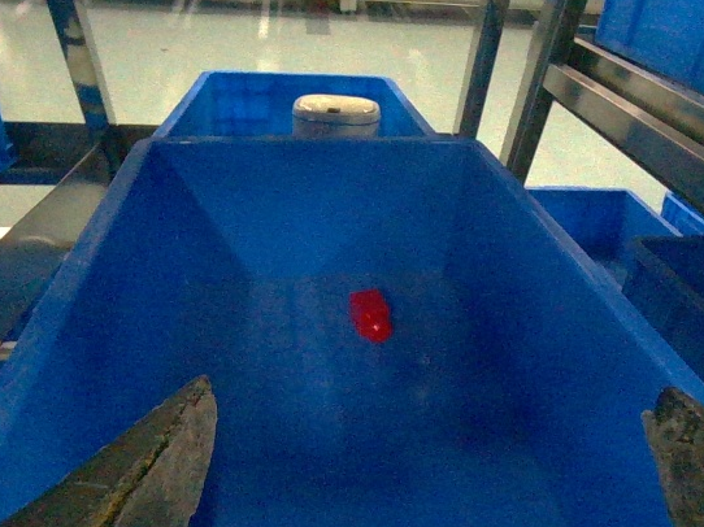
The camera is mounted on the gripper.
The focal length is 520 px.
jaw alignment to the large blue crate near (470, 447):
right: 2.3 inches / down: 10.8 inches
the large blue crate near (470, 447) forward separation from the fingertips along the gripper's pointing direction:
9.3 inches
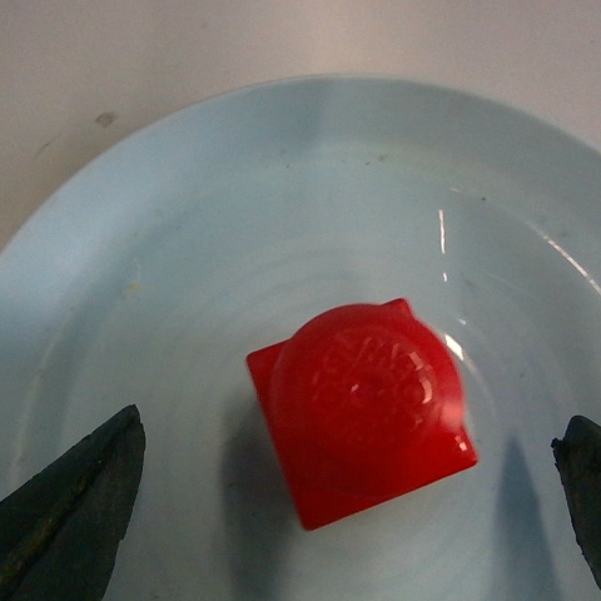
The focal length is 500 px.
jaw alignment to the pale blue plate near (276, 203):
left: 0.7 inches / up: 1.1 inches
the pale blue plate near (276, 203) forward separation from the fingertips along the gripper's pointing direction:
2.3 inches
